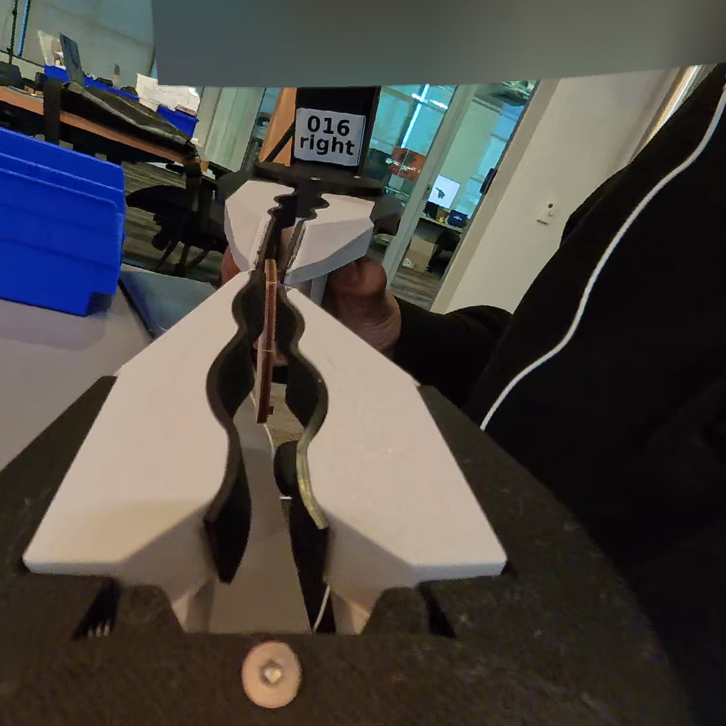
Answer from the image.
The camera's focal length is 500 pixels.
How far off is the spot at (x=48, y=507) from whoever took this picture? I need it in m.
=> 0.066 meters
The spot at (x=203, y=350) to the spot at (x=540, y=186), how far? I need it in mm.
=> 3244 millimeters
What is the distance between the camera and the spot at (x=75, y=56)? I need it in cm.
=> 164.0 centimeters
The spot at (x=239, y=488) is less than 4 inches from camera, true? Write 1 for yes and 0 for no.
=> 1
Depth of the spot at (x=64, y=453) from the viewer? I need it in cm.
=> 7.4 centimeters
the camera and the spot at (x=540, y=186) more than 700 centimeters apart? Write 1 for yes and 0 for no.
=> 0
